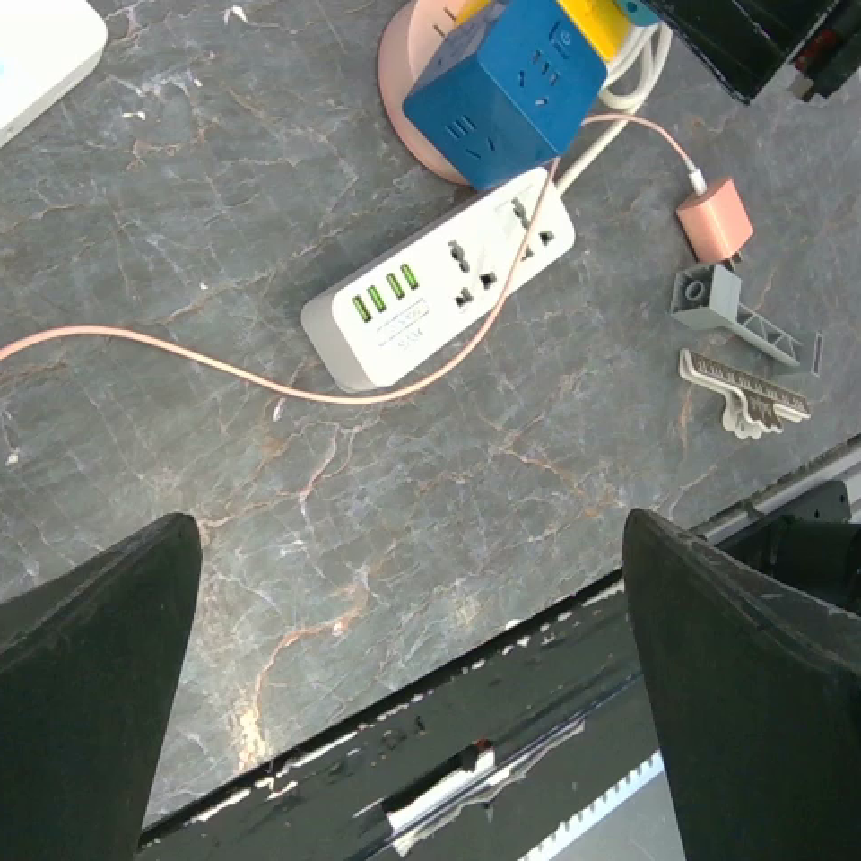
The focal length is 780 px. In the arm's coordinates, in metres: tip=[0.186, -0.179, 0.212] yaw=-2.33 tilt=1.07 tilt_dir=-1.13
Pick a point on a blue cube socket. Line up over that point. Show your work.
Blue cube socket: at (497, 103)
Where the gripper would land: (136, 511)
Offset right in the picture: about 0.125 m
Offset up in the picture: about 0.172 m
Picture right, in the arm's axes = (cos(yaw), sin(yaw)) = (cos(-2.33), sin(-2.33)) = (-0.688, -0.725)
Picture up, in the arm's axes = (-sin(yaw), cos(yaw)) = (0.725, -0.688)
Move = offset right * picture right + offset up * picture up = 0.125 * (-0.688, -0.725) + 0.172 * (0.725, -0.688) = (0.039, -0.209) m
Goal = tip + move = (0.186, -0.179) + (0.039, -0.209) = (0.225, -0.388) m
Length of the move = sqrt(0.039^2 + (-0.209)^2) = 0.213 m
Lined up already (within 0.02 m)? 0.213 >= 0.02, so no
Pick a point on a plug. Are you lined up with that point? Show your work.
Plug: at (714, 216)
Where the gripper would land: (136, 511)
Offset right in the picture: about 0.354 m
Offset up in the picture: about 0.186 m
Picture right, in the arm's axes = (cos(yaw), sin(yaw)) = (cos(-2.33), sin(-2.33)) = (-0.688, -0.725)
Picture up, in the arm's axes = (-sin(yaw), cos(yaw)) = (0.725, -0.688)
Move = offset right * picture right + offset up * picture up = 0.354 * (-0.688, -0.725) + 0.186 * (0.725, -0.688) = (-0.109, -0.385) m
Goal = tip + move = (0.186, -0.179) + (-0.109, -0.385) = (0.077, -0.564) m
Length of the move = sqrt((-0.109)^2 + (-0.385)^2) = 0.400 m
Lined up (within 0.02 m)? 0.400 >= 0.02, so no
